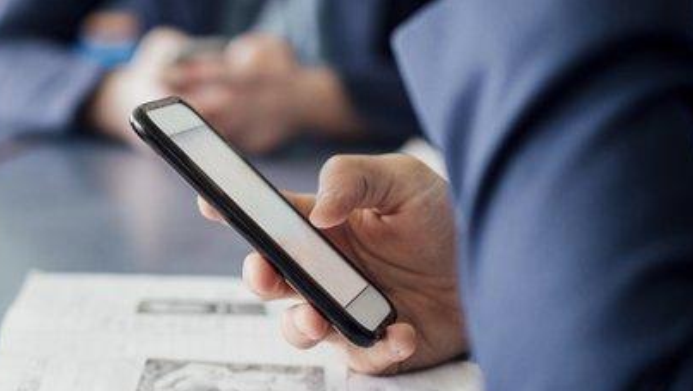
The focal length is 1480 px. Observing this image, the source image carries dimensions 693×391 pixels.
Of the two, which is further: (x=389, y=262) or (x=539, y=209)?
(x=389, y=262)

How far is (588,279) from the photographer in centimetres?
50

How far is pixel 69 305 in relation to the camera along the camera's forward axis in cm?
92

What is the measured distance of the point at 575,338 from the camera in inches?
19.8

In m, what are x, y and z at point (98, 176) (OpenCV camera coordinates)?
(-0.25, -0.02, 1.50)

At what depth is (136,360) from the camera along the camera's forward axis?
2.62ft

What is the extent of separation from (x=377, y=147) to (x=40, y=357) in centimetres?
92

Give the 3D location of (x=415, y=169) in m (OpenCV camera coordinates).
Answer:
(0.04, -0.01, 0.85)

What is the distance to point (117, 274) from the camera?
1062 mm

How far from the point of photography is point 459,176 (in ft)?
1.78

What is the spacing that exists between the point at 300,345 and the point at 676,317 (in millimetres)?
344

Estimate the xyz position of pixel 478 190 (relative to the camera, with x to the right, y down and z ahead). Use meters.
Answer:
(0.05, 0.00, 0.53)

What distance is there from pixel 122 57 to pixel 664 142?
2640 mm

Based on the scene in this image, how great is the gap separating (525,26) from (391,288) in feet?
1.11

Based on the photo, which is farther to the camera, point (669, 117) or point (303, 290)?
point (303, 290)

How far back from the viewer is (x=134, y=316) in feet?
2.94

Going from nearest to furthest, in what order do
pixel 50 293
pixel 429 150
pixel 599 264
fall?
pixel 599 264
pixel 50 293
pixel 429 150

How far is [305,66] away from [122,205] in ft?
1.52

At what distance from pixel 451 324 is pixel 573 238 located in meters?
0.32

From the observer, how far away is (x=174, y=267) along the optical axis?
1.09 metres

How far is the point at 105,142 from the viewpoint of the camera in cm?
172

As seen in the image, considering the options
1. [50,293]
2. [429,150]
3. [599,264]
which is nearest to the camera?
[599,264]

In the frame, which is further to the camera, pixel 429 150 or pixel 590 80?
pixel 429 150
